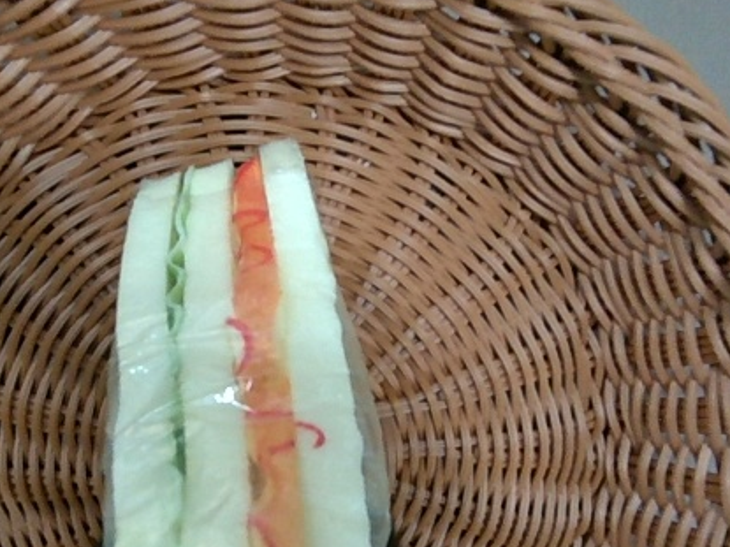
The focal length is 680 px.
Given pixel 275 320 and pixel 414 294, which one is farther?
pixel 414 294

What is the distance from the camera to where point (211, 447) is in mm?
122

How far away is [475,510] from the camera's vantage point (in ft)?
0.698

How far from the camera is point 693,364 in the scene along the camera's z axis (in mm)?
191

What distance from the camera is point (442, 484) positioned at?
21.4cm

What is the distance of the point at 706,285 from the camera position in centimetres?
18.2

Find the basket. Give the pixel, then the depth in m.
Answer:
(567,333), 0.215 m

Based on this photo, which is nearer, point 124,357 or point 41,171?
point 124,357

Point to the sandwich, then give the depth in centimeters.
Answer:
[243,472], 12.0 centimeters

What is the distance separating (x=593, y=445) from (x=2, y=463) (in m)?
0.187

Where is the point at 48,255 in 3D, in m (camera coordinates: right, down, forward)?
(-0.095, -0.005, 0.198)

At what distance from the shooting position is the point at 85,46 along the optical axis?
0.172m

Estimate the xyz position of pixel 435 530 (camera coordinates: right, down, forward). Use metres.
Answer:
(0.022, 0.082, 0.215)

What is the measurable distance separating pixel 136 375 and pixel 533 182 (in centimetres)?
12.5

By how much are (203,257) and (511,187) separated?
0.103 metres

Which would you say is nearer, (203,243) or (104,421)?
(203,243)

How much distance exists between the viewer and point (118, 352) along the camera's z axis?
0.137 m

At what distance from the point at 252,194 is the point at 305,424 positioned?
59 millimetres

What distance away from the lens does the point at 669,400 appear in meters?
0.200
